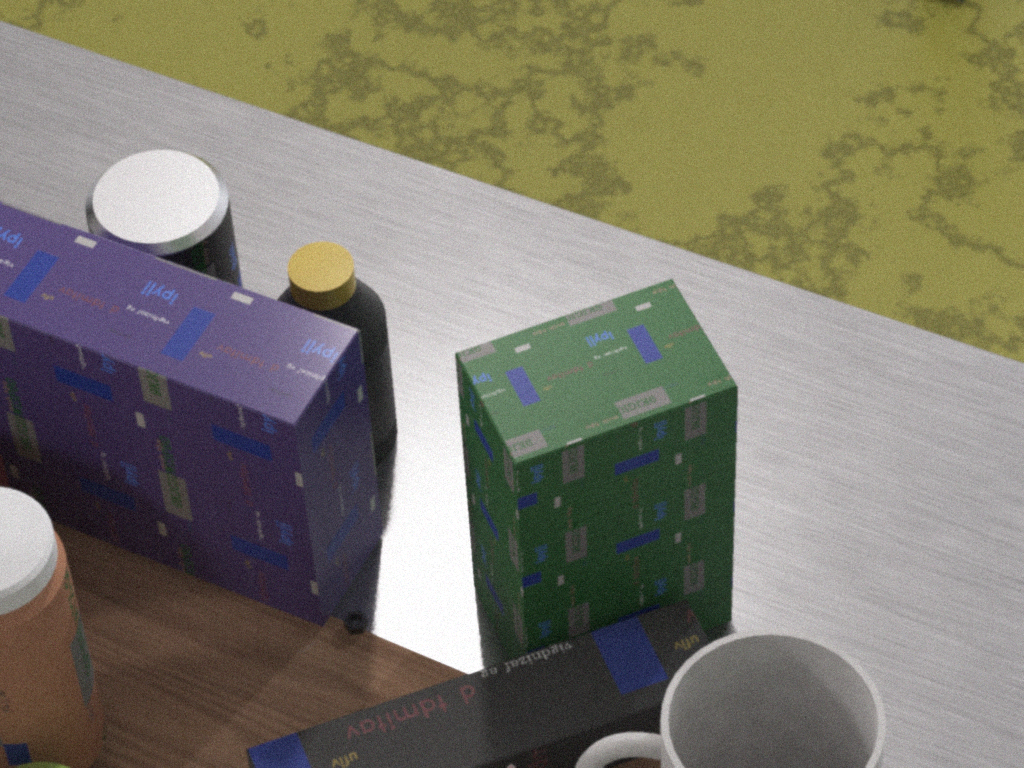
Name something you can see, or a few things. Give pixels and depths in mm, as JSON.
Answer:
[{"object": "nut", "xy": [354, 617], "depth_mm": 1470}]

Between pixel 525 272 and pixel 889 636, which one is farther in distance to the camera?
pixel 525 272

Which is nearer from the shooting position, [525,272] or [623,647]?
[623,647]

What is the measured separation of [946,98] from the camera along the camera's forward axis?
9.596ft

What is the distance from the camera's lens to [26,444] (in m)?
1.472

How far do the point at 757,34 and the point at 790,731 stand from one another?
5.494ft

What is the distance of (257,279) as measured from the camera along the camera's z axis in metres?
1.608

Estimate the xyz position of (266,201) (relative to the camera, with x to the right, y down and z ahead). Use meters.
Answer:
(-0.125, -0.093, 1.642)

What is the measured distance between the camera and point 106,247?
142.4cm

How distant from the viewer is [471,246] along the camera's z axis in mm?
1617

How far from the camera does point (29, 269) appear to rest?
55.80 inches

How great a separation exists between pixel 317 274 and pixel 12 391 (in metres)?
0.146

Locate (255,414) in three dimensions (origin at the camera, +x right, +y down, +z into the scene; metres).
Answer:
(-0.108, 0.013, 1.363)

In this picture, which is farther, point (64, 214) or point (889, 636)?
point (64, 214)

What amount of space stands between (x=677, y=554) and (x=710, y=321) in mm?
203

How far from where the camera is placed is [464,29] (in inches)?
118.29

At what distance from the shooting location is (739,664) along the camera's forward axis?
134.4 cm

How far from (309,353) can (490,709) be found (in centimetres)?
17.3
